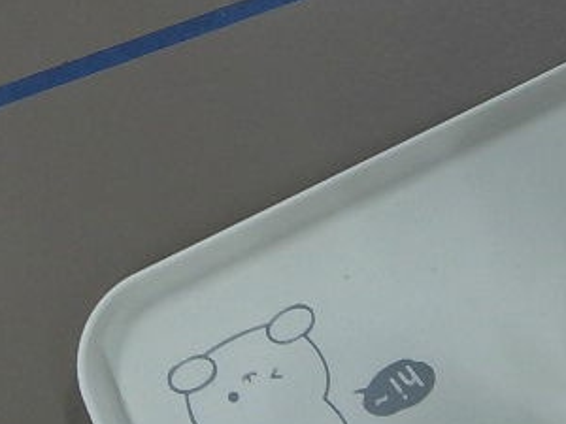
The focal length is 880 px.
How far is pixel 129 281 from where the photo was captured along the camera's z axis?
33.1cm

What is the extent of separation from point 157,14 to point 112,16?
2.1 cm

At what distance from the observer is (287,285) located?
13.52 inches

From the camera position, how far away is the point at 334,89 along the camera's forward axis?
373mm

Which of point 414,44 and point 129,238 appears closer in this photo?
point 129,238

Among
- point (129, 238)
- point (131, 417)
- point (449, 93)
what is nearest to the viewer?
point (131, 417)

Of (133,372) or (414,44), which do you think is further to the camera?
(414,44)

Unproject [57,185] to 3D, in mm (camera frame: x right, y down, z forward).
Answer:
(-93, -11, 358)

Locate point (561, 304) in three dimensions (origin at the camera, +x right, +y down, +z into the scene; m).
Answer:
(0.103, 0.034, 0.343)

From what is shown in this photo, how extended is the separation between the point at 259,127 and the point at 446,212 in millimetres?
83

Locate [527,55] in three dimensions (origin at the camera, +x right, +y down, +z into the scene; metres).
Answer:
(0.104, -0.067, 0.380)

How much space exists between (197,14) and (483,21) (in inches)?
4.95

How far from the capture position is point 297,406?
32.9 cm

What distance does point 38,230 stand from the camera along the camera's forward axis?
351 mm

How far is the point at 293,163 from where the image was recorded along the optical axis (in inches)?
14.25

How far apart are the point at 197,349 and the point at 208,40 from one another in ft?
0.444

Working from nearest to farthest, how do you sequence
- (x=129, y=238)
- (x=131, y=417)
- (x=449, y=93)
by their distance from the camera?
(x=131, y=417) → (x=129, y=238) → (x=449, y=93)

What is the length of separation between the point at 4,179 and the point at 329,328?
0.146 meters

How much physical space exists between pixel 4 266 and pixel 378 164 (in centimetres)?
15.4

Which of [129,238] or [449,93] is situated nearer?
[129,238]

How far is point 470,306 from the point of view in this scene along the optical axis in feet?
1.123

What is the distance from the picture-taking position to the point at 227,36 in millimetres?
382

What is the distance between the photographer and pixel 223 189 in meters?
0.358
